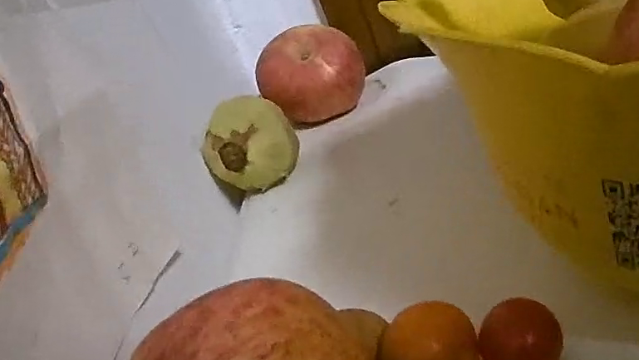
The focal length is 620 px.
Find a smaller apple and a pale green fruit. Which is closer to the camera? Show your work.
Smaller apple: pixel (308, 71), depth ≈ 36.1 cm
Pale green fruit: pixel (249, 152), depth ≈ 31.1 cm
Depths: 31.1 < 36.1
Closer: pale green fruit
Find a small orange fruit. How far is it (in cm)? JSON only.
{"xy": [430, 357], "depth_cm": 16.2}
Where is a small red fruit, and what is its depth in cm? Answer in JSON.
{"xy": [522, 346], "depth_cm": 16.1}
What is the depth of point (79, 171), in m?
0.199
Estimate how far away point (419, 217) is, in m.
0.262
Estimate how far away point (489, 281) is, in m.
0.213
